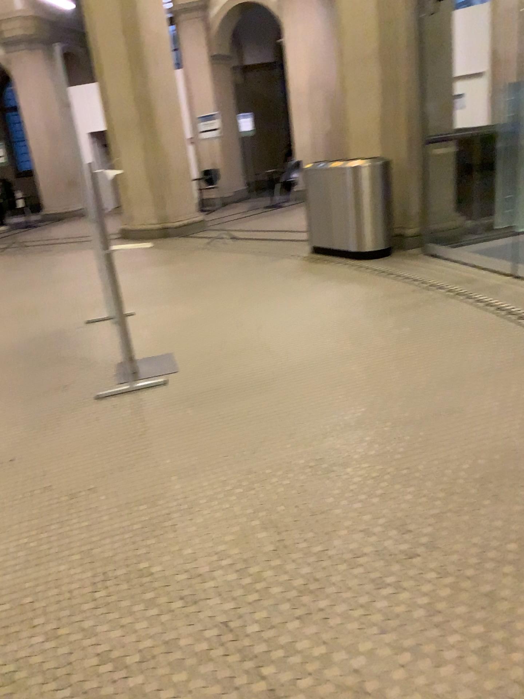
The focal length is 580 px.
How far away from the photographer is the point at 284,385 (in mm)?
3402

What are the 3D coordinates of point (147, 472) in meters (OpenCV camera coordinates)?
(-0.52, 0.60, 2.65)

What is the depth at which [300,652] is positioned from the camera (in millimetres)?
1637

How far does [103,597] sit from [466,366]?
2360mm

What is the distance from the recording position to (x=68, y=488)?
8.50ft

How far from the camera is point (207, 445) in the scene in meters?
2.83

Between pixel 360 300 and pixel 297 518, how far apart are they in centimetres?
294

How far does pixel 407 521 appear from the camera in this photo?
6.95ft

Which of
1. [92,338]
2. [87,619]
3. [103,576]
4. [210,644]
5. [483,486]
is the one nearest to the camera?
[210,644]

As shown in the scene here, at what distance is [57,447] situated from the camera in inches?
117

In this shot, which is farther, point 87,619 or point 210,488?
point 210,488

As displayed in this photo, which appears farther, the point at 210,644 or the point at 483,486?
the point at 483,486

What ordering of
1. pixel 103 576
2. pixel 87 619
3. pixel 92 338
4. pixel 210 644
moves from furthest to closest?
pixel 92 338 → pixel 103 576 → pixel 87 619 → pixel 210 644

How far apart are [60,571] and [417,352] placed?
2.45 m

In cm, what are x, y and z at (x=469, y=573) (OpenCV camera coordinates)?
(66, 73, 184)

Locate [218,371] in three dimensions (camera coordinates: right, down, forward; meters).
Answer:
(-0.27, 0.19, 3.72)

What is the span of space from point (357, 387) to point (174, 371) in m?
1.23

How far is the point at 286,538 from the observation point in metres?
2.10

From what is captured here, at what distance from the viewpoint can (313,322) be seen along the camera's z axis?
4.46 m

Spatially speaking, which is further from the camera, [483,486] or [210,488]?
[210,488]

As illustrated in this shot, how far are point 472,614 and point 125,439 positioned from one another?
186 centimetres

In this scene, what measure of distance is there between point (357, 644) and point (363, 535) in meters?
0.47

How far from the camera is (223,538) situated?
84.4 inches
